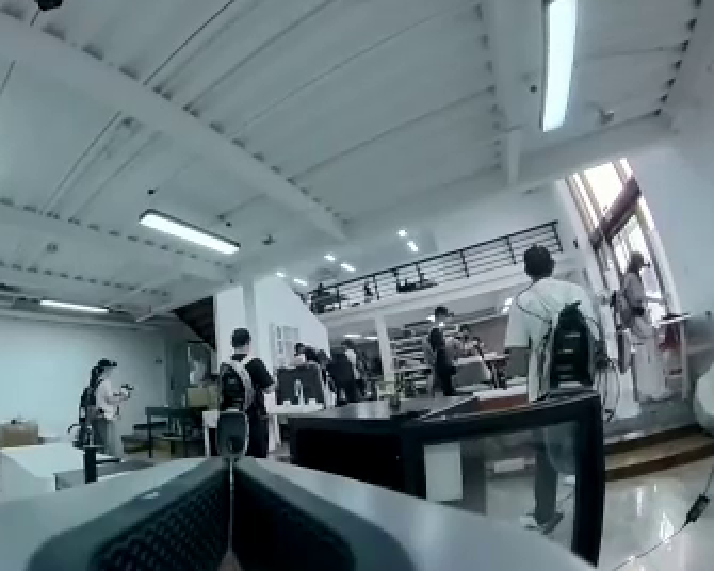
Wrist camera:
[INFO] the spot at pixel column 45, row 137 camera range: 144.7 centimeters.
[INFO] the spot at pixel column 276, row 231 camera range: 386.3 centimeters.
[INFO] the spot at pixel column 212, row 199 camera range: 286.2 centimeters.
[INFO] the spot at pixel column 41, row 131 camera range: 138.4 centimeters.
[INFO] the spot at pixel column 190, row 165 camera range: 232.6 centimeters.
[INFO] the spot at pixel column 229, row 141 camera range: 218.0 centimeters.
